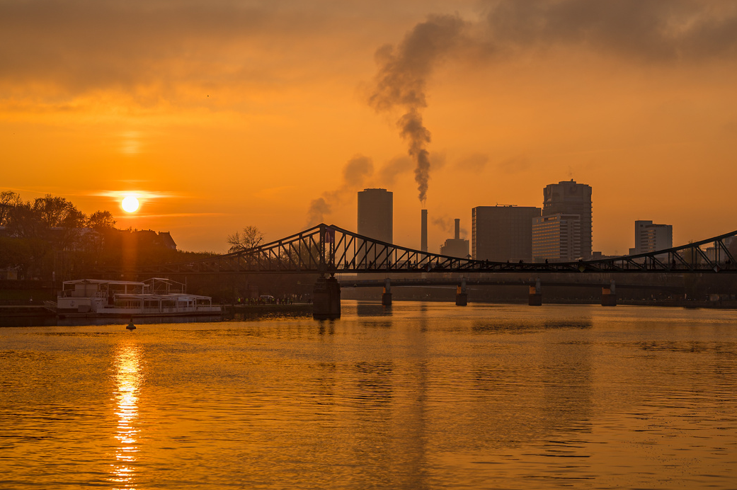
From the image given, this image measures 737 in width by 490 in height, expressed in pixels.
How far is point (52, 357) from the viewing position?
265ft

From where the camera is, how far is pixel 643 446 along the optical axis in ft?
120

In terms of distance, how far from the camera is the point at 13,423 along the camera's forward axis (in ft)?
141

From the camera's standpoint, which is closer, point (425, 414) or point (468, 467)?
point (468, 467)

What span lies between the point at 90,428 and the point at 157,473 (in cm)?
1137

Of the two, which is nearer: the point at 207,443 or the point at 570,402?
the point at 207,443

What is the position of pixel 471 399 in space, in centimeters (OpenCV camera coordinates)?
(535, 804, 5303)

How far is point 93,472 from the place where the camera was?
31612 mm

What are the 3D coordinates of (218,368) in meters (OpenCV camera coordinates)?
(-10.61, 8.73, 72.69)

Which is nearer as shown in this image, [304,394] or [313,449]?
[313,449]

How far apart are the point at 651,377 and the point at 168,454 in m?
40.6

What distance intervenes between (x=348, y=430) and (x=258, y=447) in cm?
586

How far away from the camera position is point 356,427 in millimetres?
42413

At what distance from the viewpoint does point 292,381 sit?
63497mm

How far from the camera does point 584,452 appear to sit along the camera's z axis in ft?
117

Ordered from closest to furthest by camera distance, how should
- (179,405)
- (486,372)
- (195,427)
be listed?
1. (195,427)
2. (179,405)
3. (486,372)

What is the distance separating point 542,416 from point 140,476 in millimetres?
20983

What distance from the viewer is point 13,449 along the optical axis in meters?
35.9

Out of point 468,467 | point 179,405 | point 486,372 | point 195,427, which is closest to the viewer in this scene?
point 468,467

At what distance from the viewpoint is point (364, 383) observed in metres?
63.2

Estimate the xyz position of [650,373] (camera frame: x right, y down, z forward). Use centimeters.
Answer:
(1942, 886, 6973)

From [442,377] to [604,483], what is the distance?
38.1 meters

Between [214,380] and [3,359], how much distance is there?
2277 centimetres
